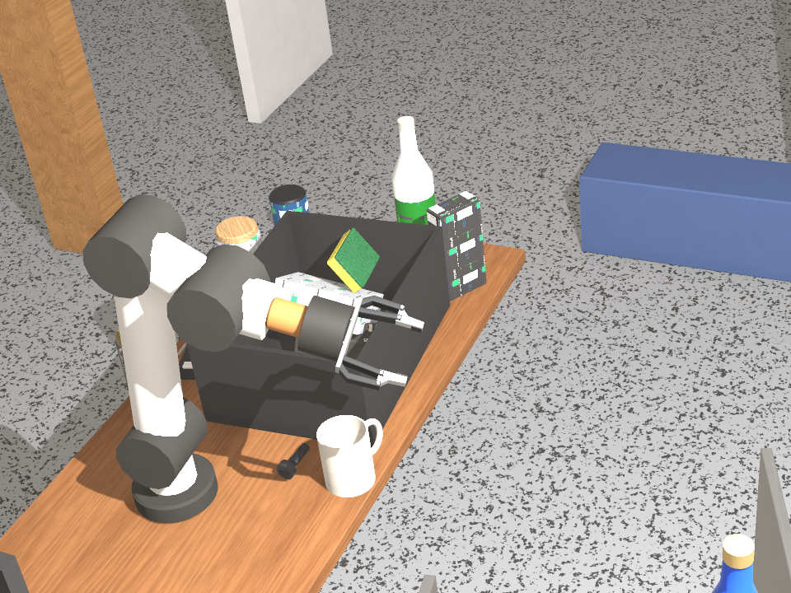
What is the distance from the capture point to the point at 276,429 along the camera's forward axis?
2177mm

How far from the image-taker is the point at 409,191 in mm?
2429

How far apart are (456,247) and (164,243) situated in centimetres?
74.8

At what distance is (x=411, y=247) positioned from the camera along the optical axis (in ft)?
7.76

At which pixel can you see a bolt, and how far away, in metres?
(290, 464), 2.073 metres

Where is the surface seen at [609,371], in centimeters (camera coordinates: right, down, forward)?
(51.6, 18.0, 321.3)

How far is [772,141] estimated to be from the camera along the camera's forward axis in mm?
4028

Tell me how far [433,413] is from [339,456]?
3.857 ft

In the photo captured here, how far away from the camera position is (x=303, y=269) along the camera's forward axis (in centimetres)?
248.5

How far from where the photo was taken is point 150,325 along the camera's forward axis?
6.035 ft

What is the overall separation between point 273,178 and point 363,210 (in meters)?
0.38

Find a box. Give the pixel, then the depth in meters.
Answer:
(461, 242), 2.384 meters

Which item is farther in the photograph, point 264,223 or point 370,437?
point 264,223

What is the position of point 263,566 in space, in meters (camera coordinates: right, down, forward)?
(-0.193, 0.393, 1.939)

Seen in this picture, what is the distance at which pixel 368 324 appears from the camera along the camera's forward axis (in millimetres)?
2234

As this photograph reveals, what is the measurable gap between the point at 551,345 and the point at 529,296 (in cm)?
22.1

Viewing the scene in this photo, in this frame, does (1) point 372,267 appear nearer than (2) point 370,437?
No

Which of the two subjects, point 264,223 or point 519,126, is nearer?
point 264,223

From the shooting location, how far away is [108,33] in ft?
17.32
